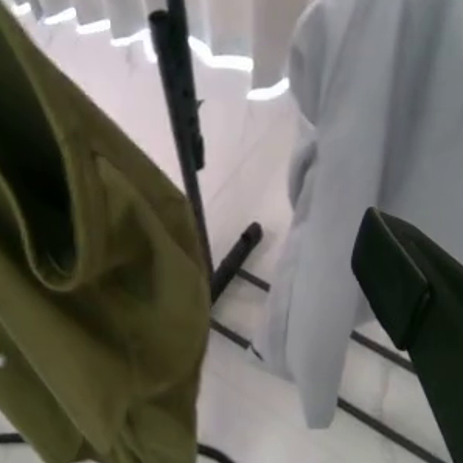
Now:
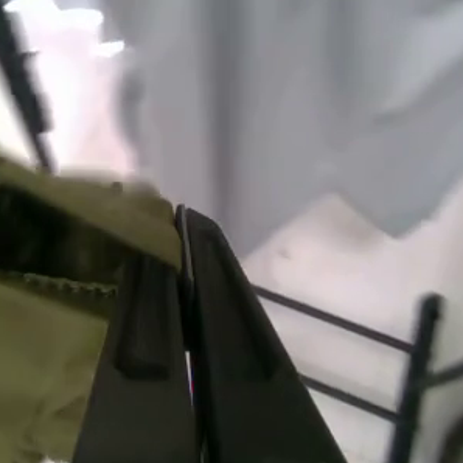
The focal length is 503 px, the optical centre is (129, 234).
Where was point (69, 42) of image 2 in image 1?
[225, 88]
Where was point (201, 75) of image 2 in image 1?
[376, 151]
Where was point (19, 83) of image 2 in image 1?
[188, 127]
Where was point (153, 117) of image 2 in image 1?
[323, 180]
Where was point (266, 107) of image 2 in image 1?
[431, 182]
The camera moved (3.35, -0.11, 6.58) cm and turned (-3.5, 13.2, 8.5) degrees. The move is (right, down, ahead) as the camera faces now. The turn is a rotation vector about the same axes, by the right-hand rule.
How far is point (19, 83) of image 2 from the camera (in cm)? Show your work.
Same point in image 1: (188, 127)
Lens distortion: small
Corrected for the turn = (188, 127) rotated by (3.5, -13.2, -8.5) degrees = (53, 95)
Disparity in x = 53 - 19 = 34 px
Pixels from centre = 53 - 129 = -76 px
Depth = (focal length × move right - pixels from centre × move ahead) / disparity = (503 × 3.35 - (-76) × 6.58) / 34 = (1685.05 - (-500.08)) / 34 = 2185.13 / 34 = 64.3 cm
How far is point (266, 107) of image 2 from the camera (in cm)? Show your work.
Same point in image 1: (431, 182)
Lens distortion: too large to triangulate
Estimated depth ≈ 37.1 cm
